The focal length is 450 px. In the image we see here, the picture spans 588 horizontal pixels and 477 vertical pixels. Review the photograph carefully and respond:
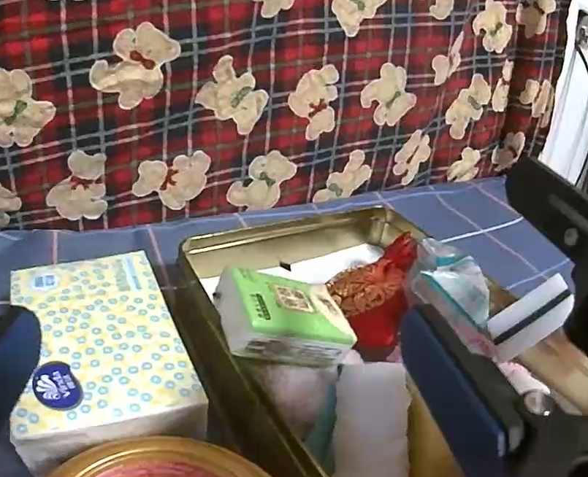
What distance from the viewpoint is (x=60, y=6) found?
0.261 meters

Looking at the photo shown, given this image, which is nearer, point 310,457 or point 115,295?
point 310,457

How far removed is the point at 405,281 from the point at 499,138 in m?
0.440

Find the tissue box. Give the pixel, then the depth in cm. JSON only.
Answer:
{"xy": [108, 349], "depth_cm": 20.2}

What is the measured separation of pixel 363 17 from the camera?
1.349 ft

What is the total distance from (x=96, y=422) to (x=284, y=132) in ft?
1.112

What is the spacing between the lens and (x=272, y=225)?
1.139 ft

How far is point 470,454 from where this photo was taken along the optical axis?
0.079 m

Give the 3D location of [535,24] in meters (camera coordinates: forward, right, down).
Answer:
(0.513, 0.356, -0.283)

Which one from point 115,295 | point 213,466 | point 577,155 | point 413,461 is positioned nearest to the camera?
point 213,466

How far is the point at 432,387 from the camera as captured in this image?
0.099 meters

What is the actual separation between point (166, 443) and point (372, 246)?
11.14 inches

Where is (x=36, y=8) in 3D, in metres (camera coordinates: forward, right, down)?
(0.252, -0.183, -0.165)

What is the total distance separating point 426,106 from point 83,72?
380 millimetres

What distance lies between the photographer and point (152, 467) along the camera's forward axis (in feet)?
0.505

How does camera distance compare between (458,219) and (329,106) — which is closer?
(329,106)

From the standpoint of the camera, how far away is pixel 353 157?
49.8 cm

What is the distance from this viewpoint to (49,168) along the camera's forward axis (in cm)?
33.3
